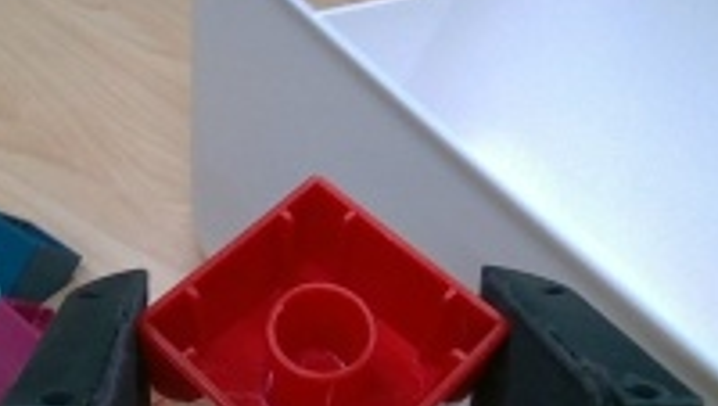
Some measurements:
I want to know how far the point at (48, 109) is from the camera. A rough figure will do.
38 centimeters
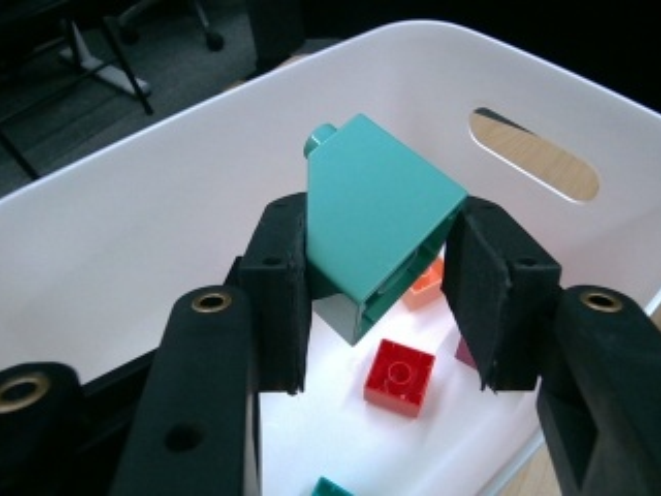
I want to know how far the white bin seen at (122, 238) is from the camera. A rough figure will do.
21 centimeters
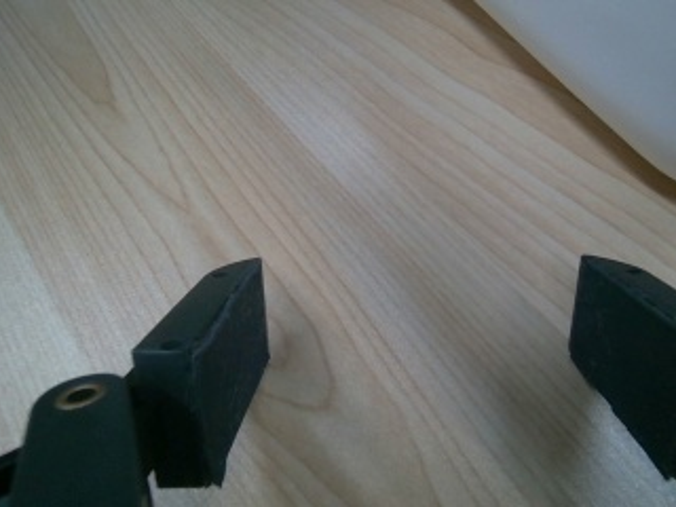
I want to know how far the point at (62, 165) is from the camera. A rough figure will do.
14 centimeters
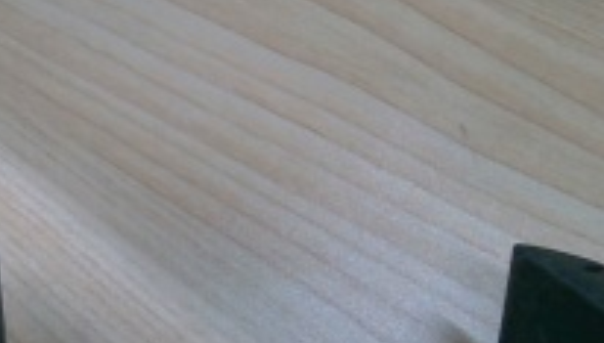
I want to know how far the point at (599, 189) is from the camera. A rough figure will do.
13 centimeters
